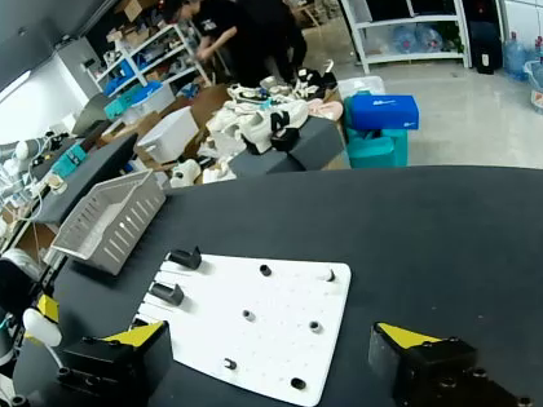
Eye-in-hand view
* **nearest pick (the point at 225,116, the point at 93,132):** the point at 225,116
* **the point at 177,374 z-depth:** 0.27 meters
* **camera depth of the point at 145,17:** 2.82 meters
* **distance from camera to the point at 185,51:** 3.17 meters
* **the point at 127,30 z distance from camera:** 3.03 meters
